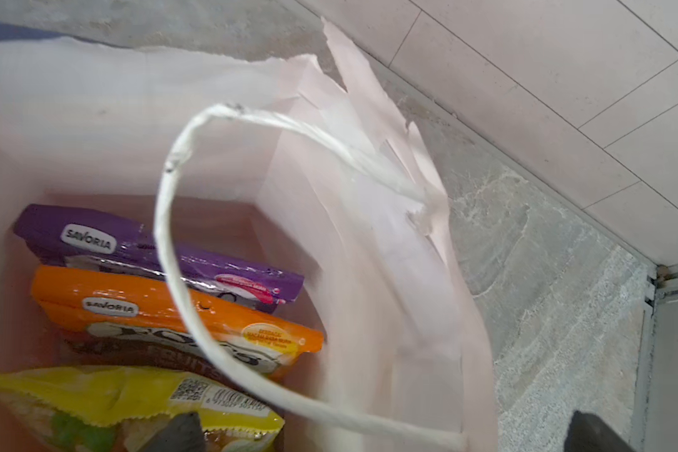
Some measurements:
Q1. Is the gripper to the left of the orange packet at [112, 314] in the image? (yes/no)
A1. No

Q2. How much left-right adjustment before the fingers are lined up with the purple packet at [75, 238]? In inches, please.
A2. 5.9 inches to the left.

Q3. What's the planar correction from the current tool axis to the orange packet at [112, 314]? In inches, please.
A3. It's 5.1 inches to the left and 2.1 inches down.

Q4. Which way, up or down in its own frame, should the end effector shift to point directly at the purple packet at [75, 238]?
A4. Shift down.

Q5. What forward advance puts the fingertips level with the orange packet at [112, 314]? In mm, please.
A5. I'd say 102 millimeters.

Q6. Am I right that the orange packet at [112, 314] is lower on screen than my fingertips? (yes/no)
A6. No.

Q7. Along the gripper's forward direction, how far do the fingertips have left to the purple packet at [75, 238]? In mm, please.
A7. 118 millimeters.

